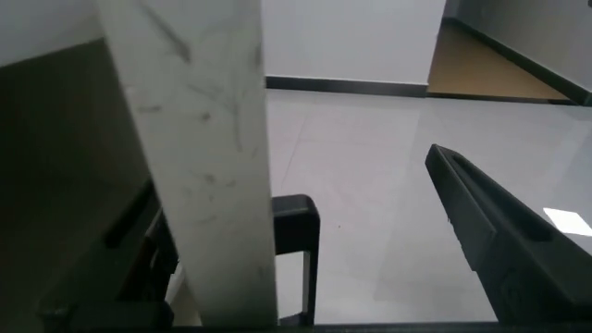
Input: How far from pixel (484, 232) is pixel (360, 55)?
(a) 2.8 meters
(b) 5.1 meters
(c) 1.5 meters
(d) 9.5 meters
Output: (c) 1.5 meters
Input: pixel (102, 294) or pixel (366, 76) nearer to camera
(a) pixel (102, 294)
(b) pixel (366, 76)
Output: (a) pixel (102, 294)
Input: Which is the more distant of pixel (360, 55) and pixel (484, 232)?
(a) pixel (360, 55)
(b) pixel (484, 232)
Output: (a) pixel (360, 55)
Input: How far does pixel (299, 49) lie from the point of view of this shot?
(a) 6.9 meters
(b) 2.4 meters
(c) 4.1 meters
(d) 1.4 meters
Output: (d) 1.4 meters
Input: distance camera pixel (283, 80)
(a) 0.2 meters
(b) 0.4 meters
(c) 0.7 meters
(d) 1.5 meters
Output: (d) 1.5 meters
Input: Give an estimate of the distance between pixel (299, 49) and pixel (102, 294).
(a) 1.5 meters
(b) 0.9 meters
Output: (a) 1.5 meters
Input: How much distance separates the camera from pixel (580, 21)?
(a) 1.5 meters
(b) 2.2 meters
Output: (a) 1.5 meters
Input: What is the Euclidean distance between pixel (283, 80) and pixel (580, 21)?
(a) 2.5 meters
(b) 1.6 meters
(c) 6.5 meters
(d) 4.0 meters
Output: (b) 1.6 meters
